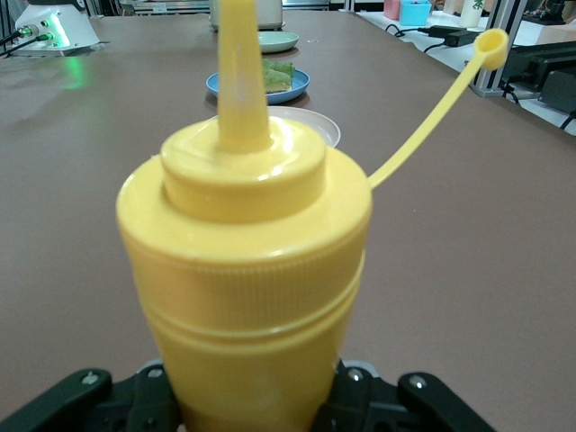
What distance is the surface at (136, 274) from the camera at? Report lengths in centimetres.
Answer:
7.1 cm
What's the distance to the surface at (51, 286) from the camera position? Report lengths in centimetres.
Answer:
28.6 cm
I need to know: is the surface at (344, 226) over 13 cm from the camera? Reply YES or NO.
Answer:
NO
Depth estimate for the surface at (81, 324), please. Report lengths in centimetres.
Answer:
25.5 cm
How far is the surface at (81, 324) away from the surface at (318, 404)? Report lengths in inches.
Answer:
9.1 in
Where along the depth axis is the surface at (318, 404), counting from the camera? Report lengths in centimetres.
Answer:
9.5 cm
